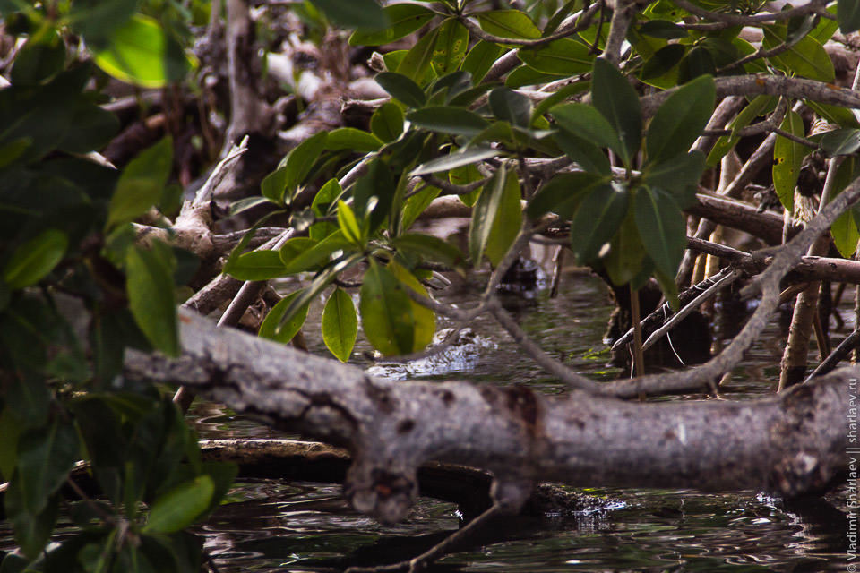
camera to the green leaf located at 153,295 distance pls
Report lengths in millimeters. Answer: Roughly 1084 mm.
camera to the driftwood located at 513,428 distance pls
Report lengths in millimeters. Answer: Roughly 1175 mm.
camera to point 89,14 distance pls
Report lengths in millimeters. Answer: Roughly 1035 mm.
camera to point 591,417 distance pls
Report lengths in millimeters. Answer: Roughly 1186 mm.
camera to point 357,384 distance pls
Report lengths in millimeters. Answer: Roughly 1174 mm.
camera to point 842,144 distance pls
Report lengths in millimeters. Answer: Roughly 1578 mm.
